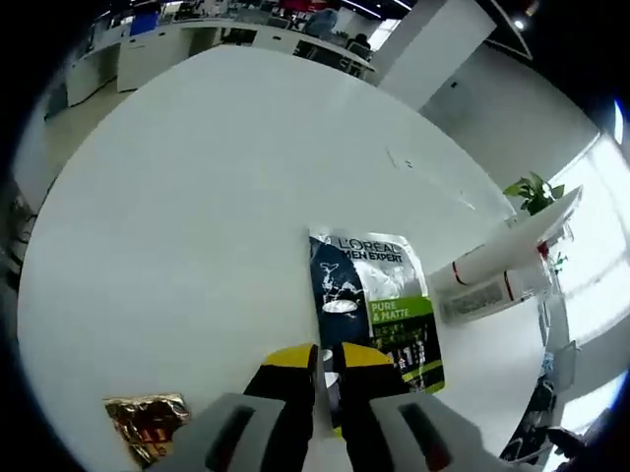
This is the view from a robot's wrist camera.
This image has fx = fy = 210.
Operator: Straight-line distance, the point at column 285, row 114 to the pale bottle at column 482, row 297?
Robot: 319 mm
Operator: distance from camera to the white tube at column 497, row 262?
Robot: 131 mm
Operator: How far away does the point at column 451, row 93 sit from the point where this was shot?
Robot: 1972 mm
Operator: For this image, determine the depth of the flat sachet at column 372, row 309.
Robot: 147 mm
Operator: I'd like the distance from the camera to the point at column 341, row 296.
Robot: 144 mm
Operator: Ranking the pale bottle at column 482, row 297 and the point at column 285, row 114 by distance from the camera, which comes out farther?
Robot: the point at column 285, row 114
